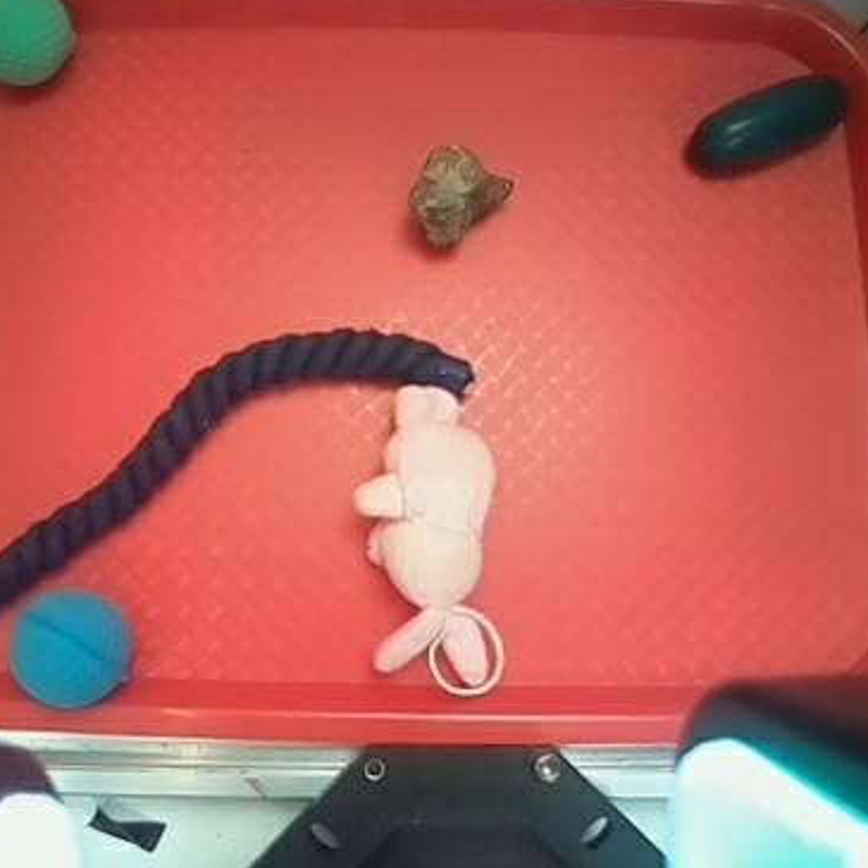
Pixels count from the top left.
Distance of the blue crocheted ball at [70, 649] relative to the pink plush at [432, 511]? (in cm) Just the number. 12.8
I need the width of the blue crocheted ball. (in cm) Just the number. 3.8
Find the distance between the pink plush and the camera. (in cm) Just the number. 26.9
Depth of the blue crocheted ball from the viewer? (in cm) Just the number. 25.4
